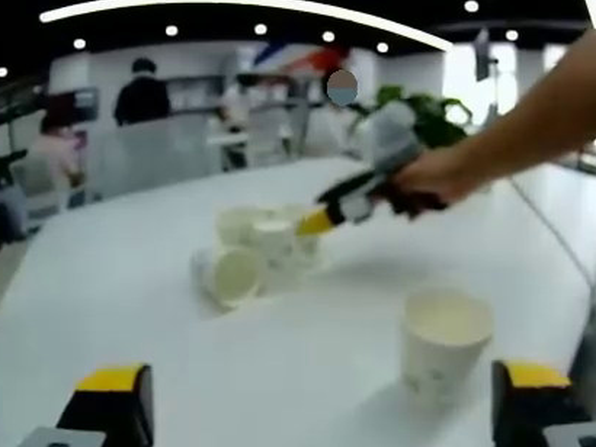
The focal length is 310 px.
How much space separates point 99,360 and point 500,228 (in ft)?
2.368

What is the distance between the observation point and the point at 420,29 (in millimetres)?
4571

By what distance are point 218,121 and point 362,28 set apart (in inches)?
154.65

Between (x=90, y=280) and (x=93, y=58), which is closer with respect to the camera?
(x=90, y=280)

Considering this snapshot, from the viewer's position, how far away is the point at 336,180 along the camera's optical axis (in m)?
0.993

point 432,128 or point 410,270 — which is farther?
point 432,128

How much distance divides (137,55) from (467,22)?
553.2cm

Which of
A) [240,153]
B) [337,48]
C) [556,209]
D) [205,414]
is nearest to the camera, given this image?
[205,414]

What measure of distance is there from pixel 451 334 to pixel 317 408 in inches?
4.84

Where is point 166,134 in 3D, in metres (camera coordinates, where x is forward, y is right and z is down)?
(1.074, -0.505, -0.343)

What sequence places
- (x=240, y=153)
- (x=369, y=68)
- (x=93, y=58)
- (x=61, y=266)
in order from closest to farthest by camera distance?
(x=61, y=266), (x=240, y=153), (x=93, y=58), (x=369, y=68)

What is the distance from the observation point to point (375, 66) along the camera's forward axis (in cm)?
633.1

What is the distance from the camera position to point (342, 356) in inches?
10.98

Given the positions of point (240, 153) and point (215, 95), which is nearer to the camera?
point (240, 153)

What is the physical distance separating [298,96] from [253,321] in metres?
5.432

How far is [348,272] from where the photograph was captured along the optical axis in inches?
17.12

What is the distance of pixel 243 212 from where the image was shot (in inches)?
17.63

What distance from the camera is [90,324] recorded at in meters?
0.325

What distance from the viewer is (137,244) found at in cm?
57.2

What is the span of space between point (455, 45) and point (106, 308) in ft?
21.648

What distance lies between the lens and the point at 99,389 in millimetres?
79

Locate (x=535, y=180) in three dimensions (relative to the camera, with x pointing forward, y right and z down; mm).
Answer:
(1002, 985, -190)

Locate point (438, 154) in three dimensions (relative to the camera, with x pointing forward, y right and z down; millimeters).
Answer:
(356, 176, -89)
